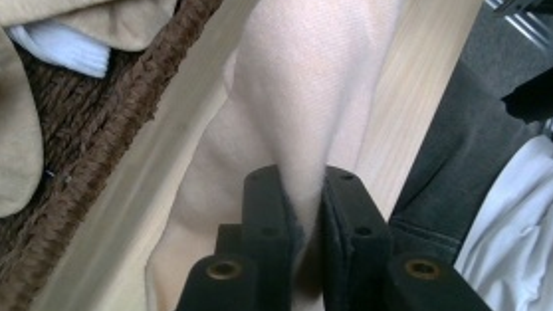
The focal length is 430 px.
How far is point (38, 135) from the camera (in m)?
0.212
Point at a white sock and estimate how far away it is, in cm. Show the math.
Location: (60, 46)
Opposite edges: (52, 62), (64, 26)
Size in pixels = √((64 - 52)² + (62 - 26)²) = 38 px
Actual size ≈ 1.9 cm
Depth = focal length × actual size / size in pixels = 430 × 1.9 / 38 = 21.5 cm
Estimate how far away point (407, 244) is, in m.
0.388
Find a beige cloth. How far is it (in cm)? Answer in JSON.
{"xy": [306, 62], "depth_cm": 9.0}
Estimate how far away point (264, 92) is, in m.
0.097
